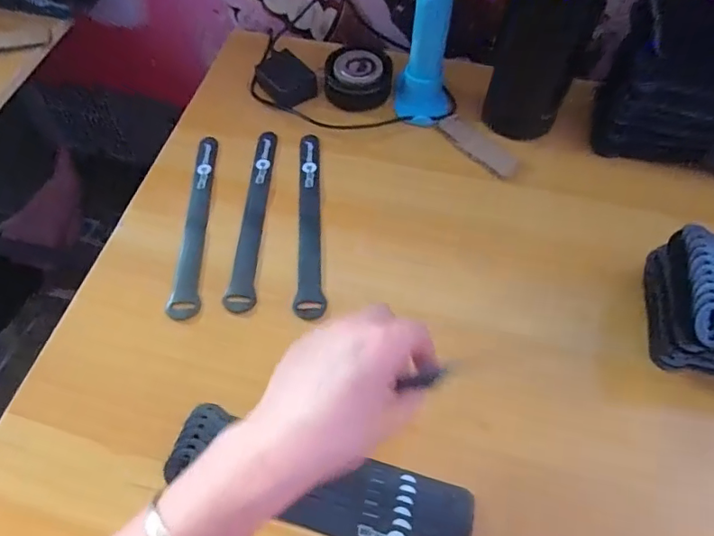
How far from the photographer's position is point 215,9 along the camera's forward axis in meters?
0.668

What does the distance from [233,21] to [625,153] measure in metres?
0.500

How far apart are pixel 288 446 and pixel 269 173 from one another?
318 mm

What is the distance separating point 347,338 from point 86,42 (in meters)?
0.861

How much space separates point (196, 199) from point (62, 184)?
593 mm

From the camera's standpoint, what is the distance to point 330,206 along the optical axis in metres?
0.480

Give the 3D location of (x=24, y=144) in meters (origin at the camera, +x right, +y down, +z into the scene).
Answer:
(-0.548, -0.203, 0.815)

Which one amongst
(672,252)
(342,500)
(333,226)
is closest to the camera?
(342,500)

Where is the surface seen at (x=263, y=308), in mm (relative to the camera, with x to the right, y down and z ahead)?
(-77, 33, 419)

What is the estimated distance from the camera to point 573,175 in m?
0.520

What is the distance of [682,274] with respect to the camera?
0.372 m

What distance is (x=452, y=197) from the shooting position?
0.510 meters

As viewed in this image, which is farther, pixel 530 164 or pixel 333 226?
pixel 530 164

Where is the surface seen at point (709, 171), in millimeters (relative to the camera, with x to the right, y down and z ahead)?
(335, -92, 521)

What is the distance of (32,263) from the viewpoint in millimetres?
908

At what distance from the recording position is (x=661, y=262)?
1.321ft

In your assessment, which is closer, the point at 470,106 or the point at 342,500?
the point at 342,500

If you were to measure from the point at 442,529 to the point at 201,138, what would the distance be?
41.7cm

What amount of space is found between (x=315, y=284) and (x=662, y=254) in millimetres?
264

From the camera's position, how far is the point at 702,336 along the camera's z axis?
0.348 meters

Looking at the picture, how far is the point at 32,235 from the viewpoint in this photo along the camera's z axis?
88.8cm

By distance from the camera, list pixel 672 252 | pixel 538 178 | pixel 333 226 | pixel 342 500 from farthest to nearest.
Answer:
pixel 538 178 > pixel 333 226 > pixel 672 252 > pixel 342 500
